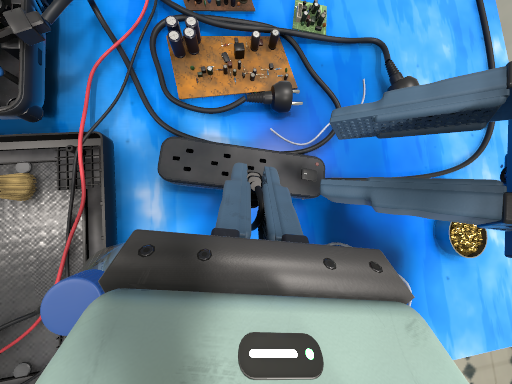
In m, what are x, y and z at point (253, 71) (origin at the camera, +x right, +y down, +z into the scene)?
(-0.003, -0.151, 0.229)

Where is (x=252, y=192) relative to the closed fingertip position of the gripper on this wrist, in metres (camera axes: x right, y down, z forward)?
(0.000, 0.011, -0.022)

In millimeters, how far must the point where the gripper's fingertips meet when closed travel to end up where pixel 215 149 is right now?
64

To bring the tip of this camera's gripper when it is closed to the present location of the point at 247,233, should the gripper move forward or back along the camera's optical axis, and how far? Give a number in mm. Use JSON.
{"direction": "back", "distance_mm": 69}

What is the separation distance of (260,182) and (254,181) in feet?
0.039

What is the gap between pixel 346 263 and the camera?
66 millimetres

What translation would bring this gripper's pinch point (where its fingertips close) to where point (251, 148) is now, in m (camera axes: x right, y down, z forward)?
(-0.002, -0.036, 0.042)

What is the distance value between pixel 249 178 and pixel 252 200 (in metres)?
0.017

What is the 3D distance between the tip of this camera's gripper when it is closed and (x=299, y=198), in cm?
8.9

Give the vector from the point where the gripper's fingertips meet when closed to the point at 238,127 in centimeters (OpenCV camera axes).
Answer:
(-2.0, -7.1, 7.7)

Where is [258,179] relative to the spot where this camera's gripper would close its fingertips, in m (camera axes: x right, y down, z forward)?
(0.004, 0.001, -0.015)

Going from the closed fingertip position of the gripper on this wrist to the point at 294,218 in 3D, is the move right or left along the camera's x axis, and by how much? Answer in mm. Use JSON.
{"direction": "right", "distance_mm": 23}

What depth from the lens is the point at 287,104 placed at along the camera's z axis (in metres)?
0.213

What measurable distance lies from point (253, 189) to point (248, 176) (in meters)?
0.026

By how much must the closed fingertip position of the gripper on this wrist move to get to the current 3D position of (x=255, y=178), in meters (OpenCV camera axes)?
(0.002, 0.000, -0.016)

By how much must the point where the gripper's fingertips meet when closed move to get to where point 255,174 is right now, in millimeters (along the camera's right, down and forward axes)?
(2, -4, -3)

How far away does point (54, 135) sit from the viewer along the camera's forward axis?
0.186m

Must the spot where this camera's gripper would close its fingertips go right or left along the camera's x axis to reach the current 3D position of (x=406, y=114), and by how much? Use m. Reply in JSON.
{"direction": "right", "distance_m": 0.084}

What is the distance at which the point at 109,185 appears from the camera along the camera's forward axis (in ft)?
0.633

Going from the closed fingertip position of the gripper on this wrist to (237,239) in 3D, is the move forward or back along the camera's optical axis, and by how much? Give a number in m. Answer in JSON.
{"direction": "back", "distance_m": 0.087}
